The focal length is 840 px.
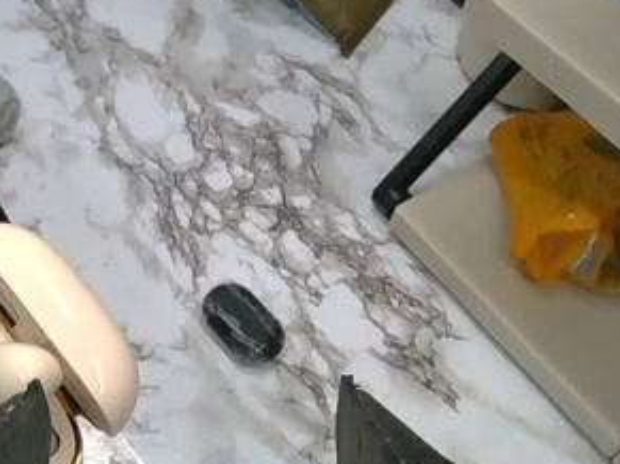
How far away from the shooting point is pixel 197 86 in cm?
73.3

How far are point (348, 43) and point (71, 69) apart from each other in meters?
0.25

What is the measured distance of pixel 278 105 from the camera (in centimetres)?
73.0

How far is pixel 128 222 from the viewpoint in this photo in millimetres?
642

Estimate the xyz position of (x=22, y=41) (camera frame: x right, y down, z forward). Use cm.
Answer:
(-25.9, -17.1, 74.1)

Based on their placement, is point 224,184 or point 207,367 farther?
point 224,184

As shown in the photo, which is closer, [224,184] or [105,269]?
[105,269]

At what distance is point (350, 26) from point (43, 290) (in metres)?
0.65

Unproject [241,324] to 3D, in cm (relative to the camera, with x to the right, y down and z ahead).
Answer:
(-4.8, 6.4, 57.4)

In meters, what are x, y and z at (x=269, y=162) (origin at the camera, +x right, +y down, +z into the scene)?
(-0.035, -0.056, 0.692)

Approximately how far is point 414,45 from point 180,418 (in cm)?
42.2

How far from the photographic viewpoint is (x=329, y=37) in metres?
0.79

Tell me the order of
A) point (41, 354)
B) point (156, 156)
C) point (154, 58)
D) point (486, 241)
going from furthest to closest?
point (154, 58) > point (156, 156) > point (486, 241) > point (41, 354)

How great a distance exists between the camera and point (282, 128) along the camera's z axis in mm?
716

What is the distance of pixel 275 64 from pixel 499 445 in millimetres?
383

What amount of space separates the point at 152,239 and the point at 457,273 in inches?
8.98

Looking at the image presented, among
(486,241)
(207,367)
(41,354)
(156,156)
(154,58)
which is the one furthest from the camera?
(154,58)

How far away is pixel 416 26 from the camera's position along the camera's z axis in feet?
2.65

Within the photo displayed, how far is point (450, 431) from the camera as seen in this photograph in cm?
57.3

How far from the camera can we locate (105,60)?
2.423ft

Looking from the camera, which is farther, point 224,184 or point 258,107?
point 258,107

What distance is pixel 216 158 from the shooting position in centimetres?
68.9
